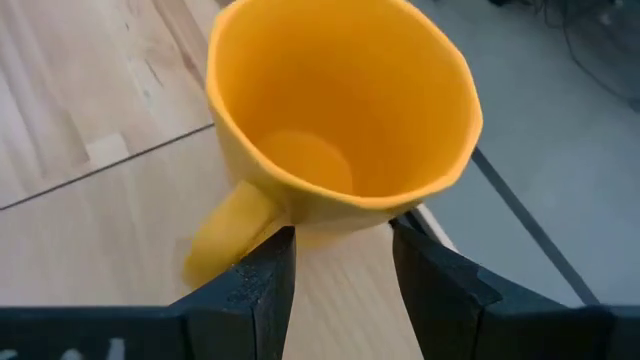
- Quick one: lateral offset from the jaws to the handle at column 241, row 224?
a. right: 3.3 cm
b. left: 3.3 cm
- b
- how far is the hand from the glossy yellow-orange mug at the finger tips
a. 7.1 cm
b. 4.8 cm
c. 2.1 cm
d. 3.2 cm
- a
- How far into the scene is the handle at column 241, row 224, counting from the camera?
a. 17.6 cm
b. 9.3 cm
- b
